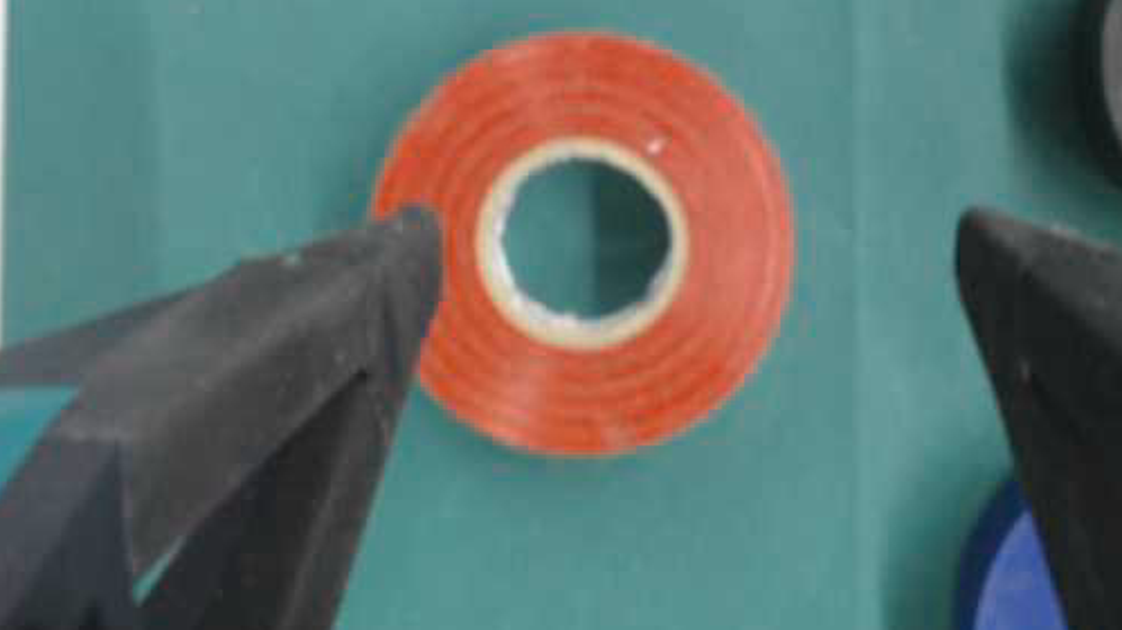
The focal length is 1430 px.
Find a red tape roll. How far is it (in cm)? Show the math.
Location: (552, 383)
Opposite edges: (534, 39), (649, 441)
Span in the image = √((649 − 534)² + (441 − 39)²) = 418 px
True span ≈ 7.4 cm
Distance from the camera = focal length × true span ÷ span in the image = 1430 × 7.4 ÷ 418 = 25.3 cm
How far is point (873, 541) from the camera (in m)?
0.273
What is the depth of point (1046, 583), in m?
0.256
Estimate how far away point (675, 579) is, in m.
0.271
